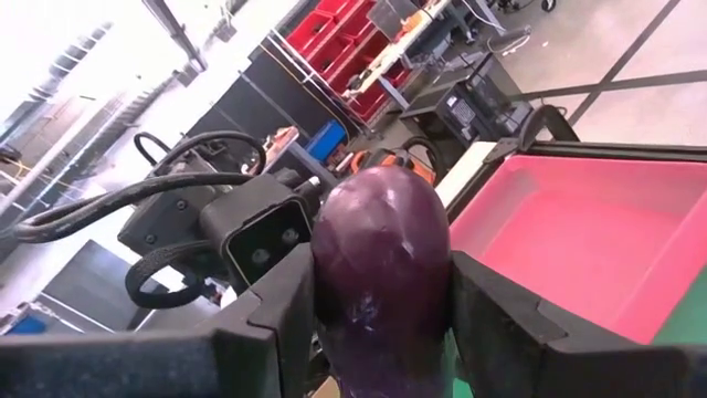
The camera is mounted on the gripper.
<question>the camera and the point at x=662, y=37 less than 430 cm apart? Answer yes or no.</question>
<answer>Yes</answer>
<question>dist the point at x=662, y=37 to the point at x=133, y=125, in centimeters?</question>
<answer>425.0 cm</answer>
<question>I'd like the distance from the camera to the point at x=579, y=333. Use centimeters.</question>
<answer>6.0 cm</answer>
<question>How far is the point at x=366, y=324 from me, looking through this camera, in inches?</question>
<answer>3.6 in</answer>
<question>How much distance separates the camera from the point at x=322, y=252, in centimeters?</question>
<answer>9.6 cm</answer>
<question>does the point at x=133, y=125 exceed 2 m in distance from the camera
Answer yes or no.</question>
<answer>Yes</answer>
